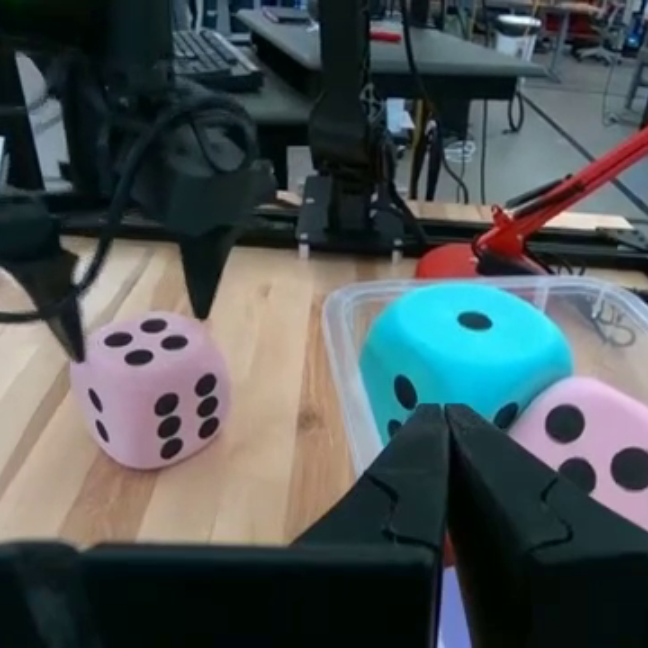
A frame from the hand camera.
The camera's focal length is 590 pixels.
I want a half-size crop that includes the pink die near (148, 384). Which half do I discard, right or left? -> right
With pixel x increasing to the right, is the image centre's x minus the pink die near (148, 384)'s x-coordinate negative or positive? -> positive
If the camera turned away from the cyan die near (465, 348) by mistake, from which edge of the view would the cyan die near (465, 348) leave, right or left? -> right
